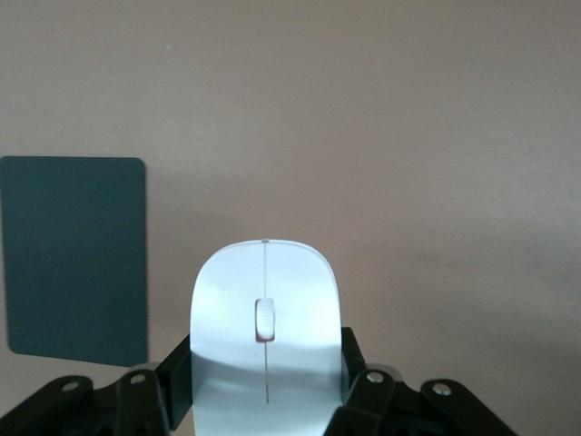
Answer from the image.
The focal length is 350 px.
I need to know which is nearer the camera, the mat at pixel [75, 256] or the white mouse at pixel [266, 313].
The white mouse.
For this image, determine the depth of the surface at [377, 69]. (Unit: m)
0.290 m.
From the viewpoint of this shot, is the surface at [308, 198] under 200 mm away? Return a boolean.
False
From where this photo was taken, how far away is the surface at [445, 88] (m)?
0.283 m.
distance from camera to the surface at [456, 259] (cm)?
29.5 cm.
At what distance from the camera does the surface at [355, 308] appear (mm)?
311 mm.
